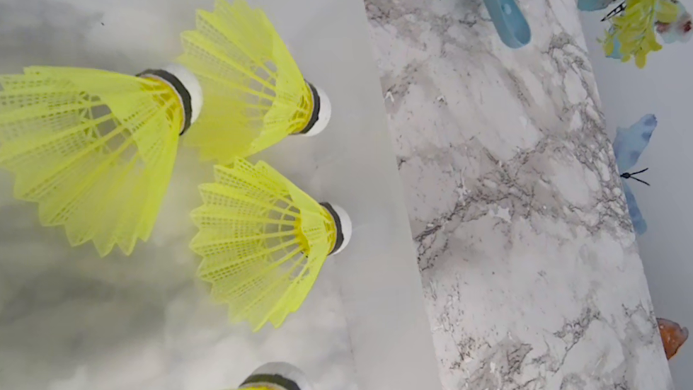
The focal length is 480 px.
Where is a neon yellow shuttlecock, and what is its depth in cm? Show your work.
Pixel: (266, 238)
Opposite edges: (215, 298), (295, 185)
Span in pixels = √((295 - 215)² + (298 - 185)²) = 138 px
Physical span ≈ 5.9 cm
Distance = focal length · physical span / span in pixels = 480 · 5.9 / 138 = 20.5 cm
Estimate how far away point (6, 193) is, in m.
0.174
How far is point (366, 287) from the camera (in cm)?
25.1
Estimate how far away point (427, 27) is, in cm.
37.1
